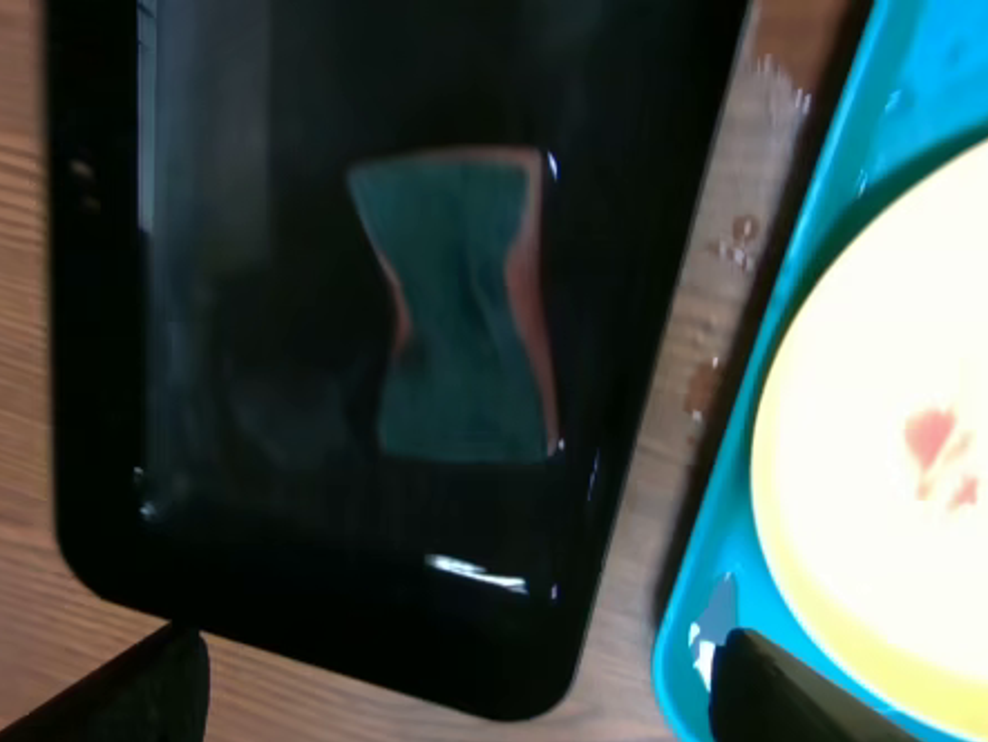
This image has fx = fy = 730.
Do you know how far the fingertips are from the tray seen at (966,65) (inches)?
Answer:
8 inches
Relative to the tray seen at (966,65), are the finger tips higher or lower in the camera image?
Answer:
lower
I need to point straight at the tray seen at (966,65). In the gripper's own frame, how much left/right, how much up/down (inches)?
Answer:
right 5 inches, up 3 inches
